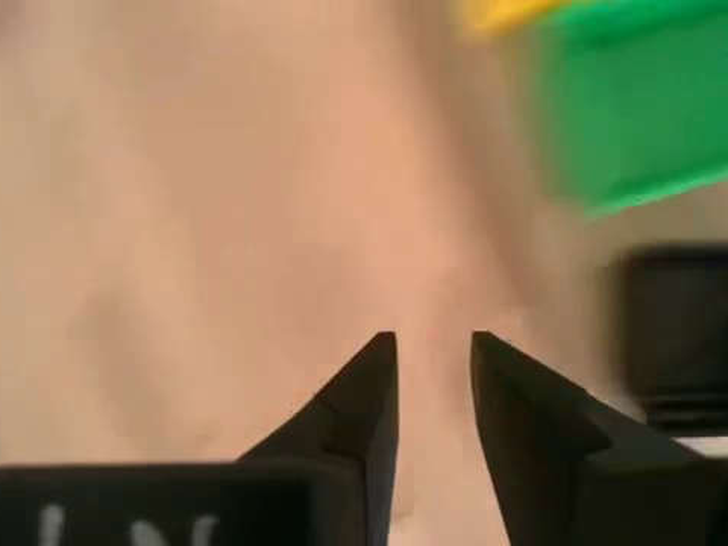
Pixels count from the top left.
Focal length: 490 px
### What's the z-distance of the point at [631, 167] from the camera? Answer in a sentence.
The camera is separated from the point at [631, 167] by 321 millimetres.

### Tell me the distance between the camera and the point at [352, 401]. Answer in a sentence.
From where the picture was taken, the point at [352, 401] is about 70 millimetres away.

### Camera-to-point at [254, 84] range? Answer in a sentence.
The distance from the camera to the point at [254, 84] is 369 millimetres.

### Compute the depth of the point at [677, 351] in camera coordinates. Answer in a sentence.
The estimated depth of the point at [677, 351] from the camera is 337 millimetres.

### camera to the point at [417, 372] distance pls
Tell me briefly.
The point at [417, 372] is at a depth of 380 millimetres.

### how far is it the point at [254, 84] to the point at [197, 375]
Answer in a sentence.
The point at [254, 84] and the point at [197, 375] are 224 millimetres apart.

